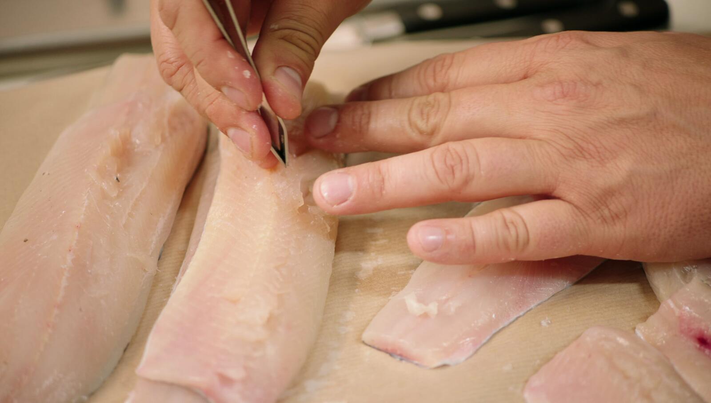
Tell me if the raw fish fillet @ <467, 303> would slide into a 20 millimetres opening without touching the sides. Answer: no
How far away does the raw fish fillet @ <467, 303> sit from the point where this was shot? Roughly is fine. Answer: Roughly 270 millimetres from the viewpoint.
